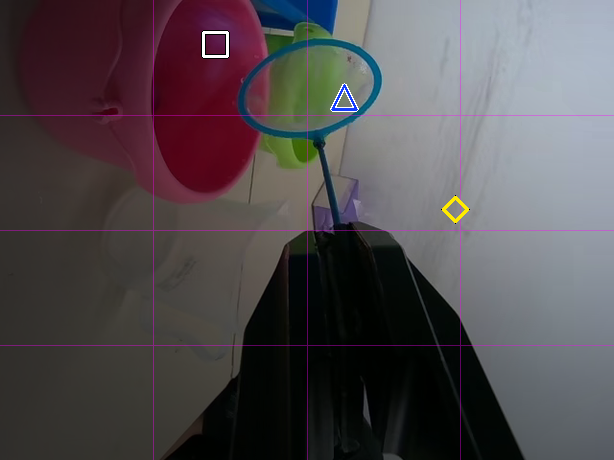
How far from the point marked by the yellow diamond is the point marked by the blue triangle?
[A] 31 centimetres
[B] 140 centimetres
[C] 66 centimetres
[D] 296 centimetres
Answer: [C] 66 centimetres
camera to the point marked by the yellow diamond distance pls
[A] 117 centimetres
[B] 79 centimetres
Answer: [B] 79 centimetres
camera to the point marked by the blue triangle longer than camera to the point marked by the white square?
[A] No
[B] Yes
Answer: [A] No
